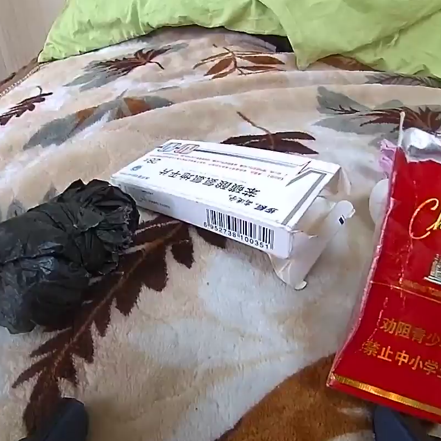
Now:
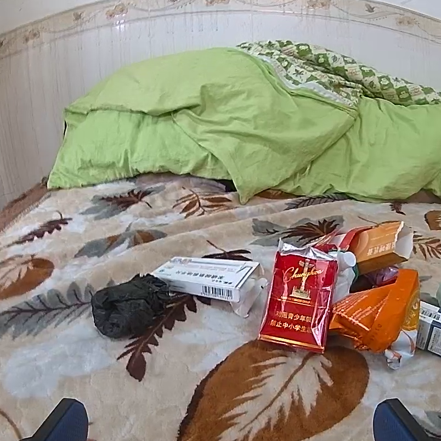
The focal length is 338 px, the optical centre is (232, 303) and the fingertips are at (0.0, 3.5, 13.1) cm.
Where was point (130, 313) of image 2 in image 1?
[21, 293]
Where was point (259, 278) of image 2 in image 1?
[336, 200]
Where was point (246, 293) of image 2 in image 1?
[306, 235]
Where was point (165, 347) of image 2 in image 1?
[106, 369]
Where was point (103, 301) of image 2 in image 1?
out of view
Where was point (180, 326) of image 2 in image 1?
[150, 304]
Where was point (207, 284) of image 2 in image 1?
[220, 208]
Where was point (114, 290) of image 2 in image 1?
[2, 234]
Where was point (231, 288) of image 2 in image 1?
[272, 225]
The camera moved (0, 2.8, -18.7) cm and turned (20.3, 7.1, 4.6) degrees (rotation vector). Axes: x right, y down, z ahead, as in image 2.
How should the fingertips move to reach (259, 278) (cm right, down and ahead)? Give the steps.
In image 1: (336, 200)
Lens distortion: too large to triangulate
Depth by eye ~ 34.1 cm
Right of the camera = (x - centre x) * depth / focal length = (259 - 232) * 34.1 / 338 = 2.7 cm
Down from the camera = (y - centre y) * depth / focal length = (278 - 303) * 34.1 / 338 = -2.5 cm
From the fingertips = (right, down, depth) - fingertips = (2.7, -2.5, 34.1) - (0.0, 3.5, 13.1) = (2.7, -6.0, 21.0) cm
If I closed now, would that point be between the fingertips? no
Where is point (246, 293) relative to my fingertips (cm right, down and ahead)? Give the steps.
In image 1: (306, 235)
Lens distortion: small
Corrected for the turn = (306, 235) rotated by (-20.3, -7.1, -4.6) degrees = (261, 352)
Parallax in y = 352 - 293 = 59 px
Pixels from centre = 352 - 303 = 49 px
Depth = (focal length * move down - pixels from centre * move ahead) / parallax = (338 * 2.8 - 49 * (-18.7)) / 59 = (946.4 - (-916.3)) / 59 = 1862.7 / 59 = 31.6 cm
Right of the camera = (x - centre x) * depth / focal length = (246 - 232) * 31.6 / 338 = 1.3 cm
Down from the camera = (y - centre y) * depth / focal length = (293 - 303) * 31.6 / 338 = -0.9 cm
From the fingertips = (right, down, depth) - fingertips = (1.3, -0.9, 31.6) - (0.0, 3.5, 13.1) = (1.3, -4.4, 18.5) cm
If I closed now, would that point be between the fingertips? no
